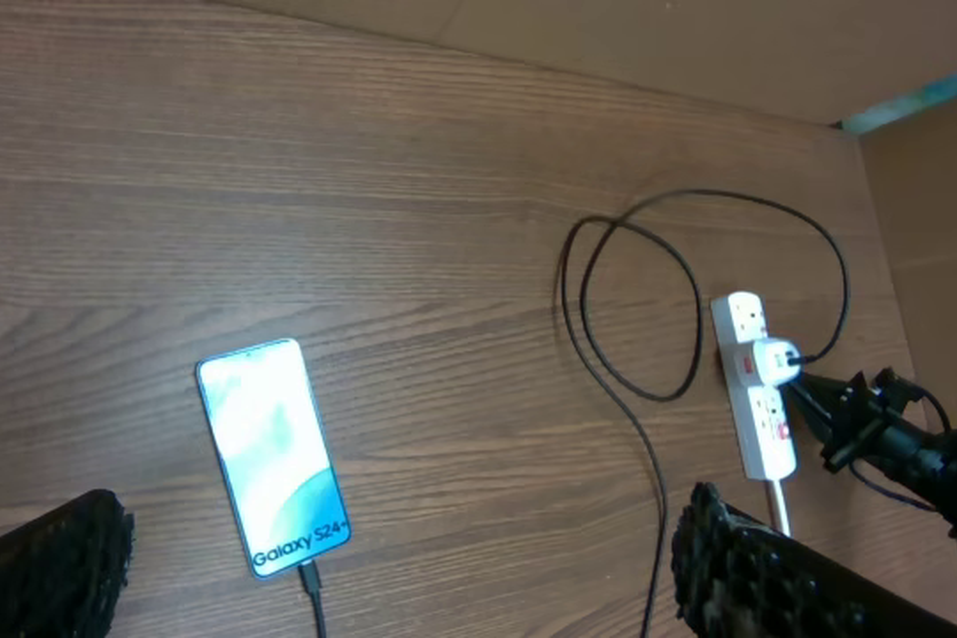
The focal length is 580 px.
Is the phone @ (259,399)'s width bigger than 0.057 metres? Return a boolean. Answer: True
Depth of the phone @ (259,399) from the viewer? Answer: 0.418 metres.
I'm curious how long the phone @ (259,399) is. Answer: 0.157 metres.
